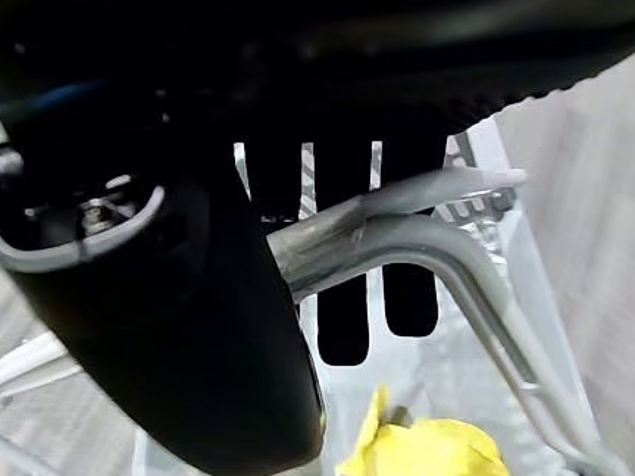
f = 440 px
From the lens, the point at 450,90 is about 5.9 centimetres away.
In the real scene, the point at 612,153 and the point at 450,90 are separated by 84.2 centimetres, point to point.
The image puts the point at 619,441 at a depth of 51.4 centimetres.
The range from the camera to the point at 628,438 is 51.3 centimetres.
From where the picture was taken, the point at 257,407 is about 6.6 centimetres away.
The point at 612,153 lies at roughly 75.2 centimetres from the camera.
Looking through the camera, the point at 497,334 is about 9.2 centimetres away.
